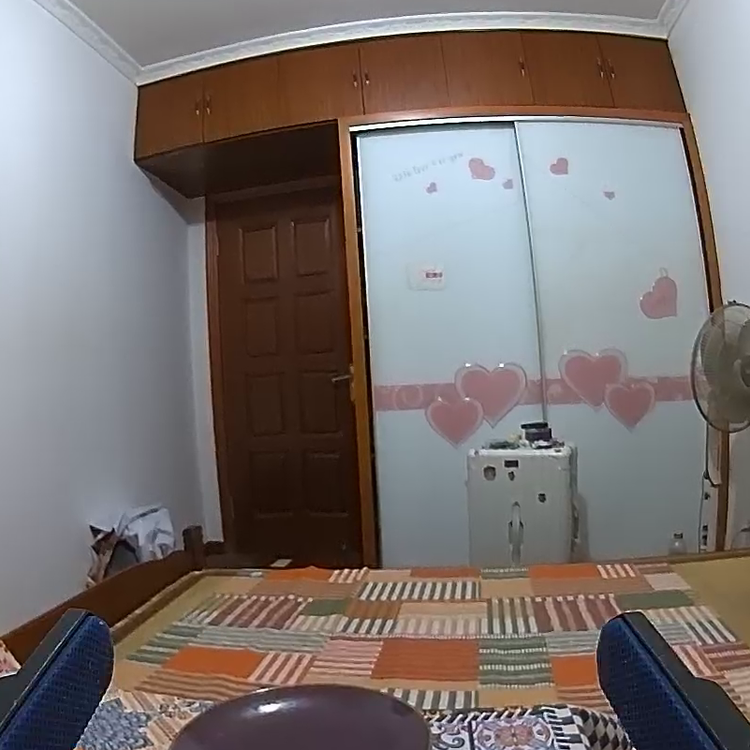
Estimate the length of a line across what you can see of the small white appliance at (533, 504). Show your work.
Physical size: about 36.6 cm
Opposite edges: (468, 507), (574, 503)
Apparent size = sqrt((574 - 468)^2 + (507 - 503)^2) = 106 px
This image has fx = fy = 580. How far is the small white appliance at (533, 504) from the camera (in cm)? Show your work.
Distance from the camera = focal length * physical size / apparent size = 580 * 36.6 / 106 = 200.3 cm
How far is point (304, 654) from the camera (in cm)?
104.3
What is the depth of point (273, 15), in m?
2.001
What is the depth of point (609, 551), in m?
2.197
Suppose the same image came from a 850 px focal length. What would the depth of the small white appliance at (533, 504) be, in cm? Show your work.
Distance from the camera = focal length * physical size / apparent size = 850 * 36.6 / 106 = 293.5 cm
